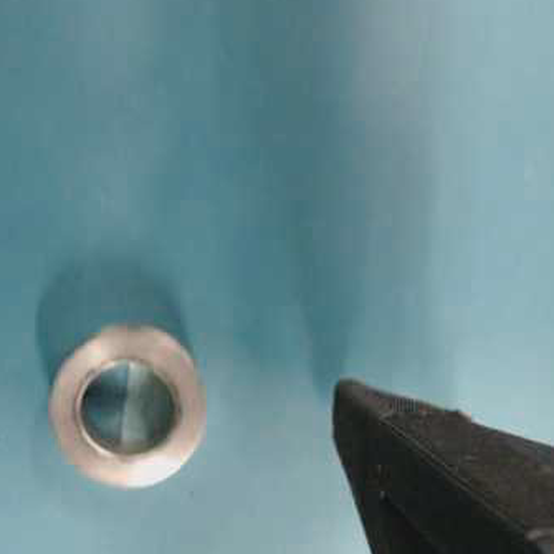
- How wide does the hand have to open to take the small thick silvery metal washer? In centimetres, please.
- 2.1 cm.
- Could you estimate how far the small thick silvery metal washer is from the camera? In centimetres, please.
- 14.5 cm.
